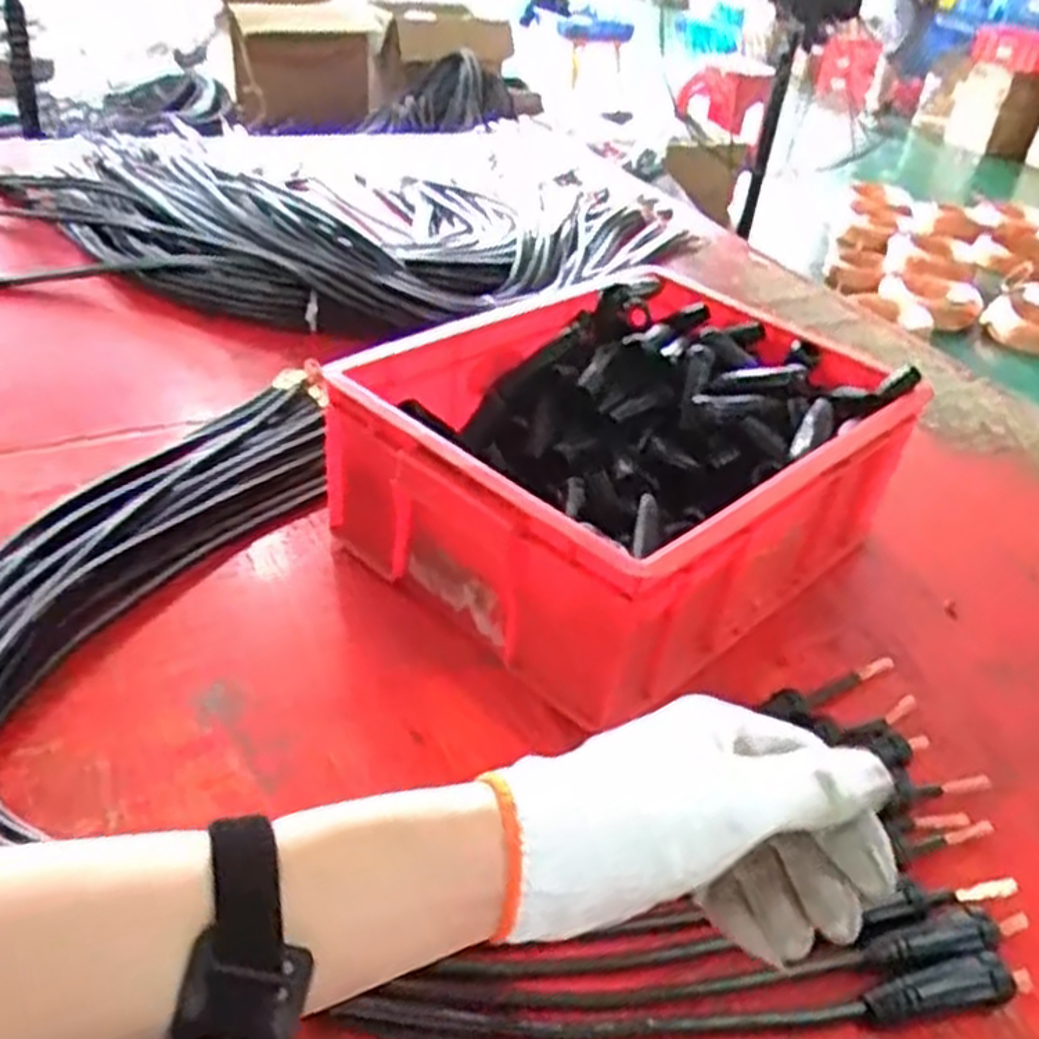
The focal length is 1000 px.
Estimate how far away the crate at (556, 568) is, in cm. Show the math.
Edges: (324, 407), (925, 407)
Real span ≈ 48.5 cm
Span in the image = 925 - 324 = 601 px
Distance = focal length × real span / span in the image = 1000 × 48.5 / 601 = 80.7 cm
